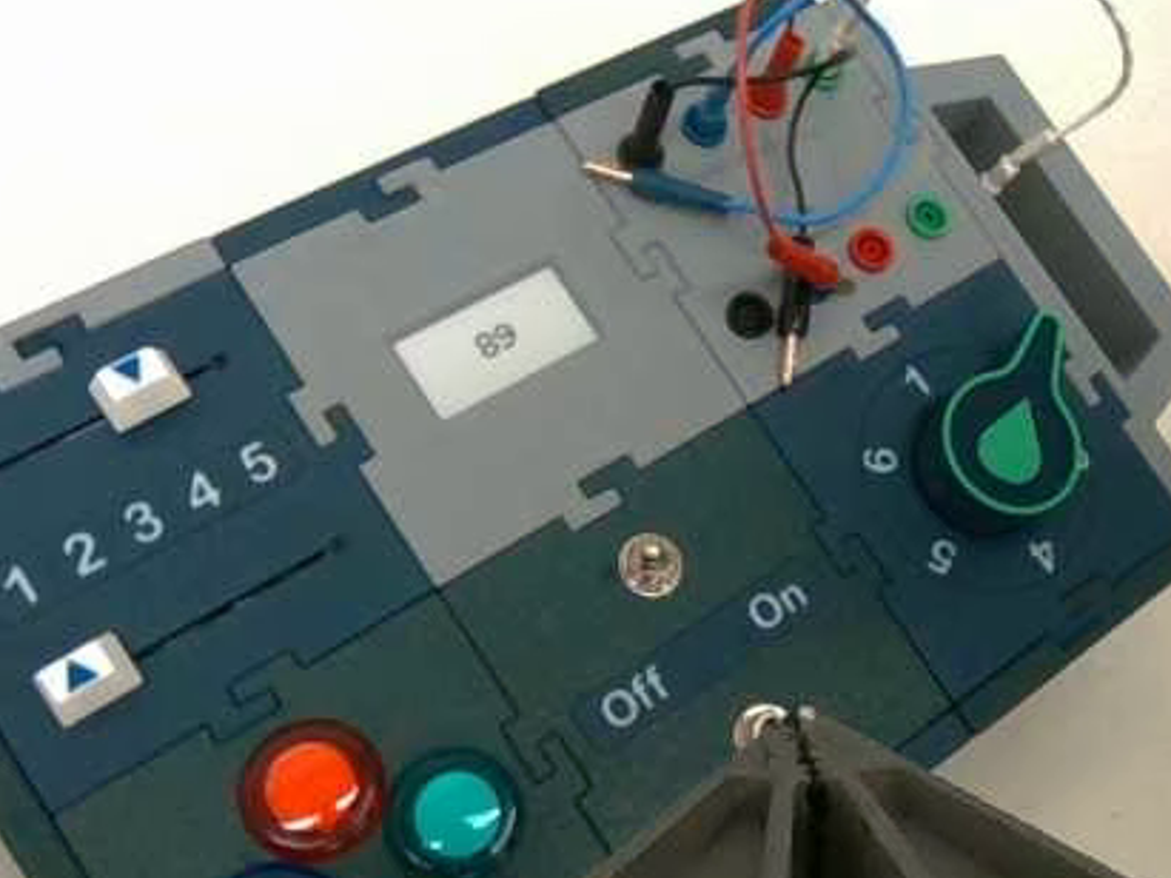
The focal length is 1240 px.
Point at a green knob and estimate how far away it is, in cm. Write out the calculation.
Location: (1004, 457)
Endpoints: (938, 511), (1066, 393)
Span in the image = sqrt((1066 - 938)^2 + (511 - 393)^2) = 174 px
True span ≈ 5.0 cm
Distance = focal length * true span / span in the image = 1240 * 5.0 / 174 = 35.6 cm
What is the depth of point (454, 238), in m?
0.34
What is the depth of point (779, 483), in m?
0.34
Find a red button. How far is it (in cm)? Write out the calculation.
Location: (309, 791)
Endpoints: (240, 791), (383, 791)
Span in the image = 383 - 240 = 143 px
True span ≈ 3.2 cm
Distance = focal length * true span / span in the image = 1240 * 3.2 / 143 = 27.7 cm
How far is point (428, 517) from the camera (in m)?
0.32
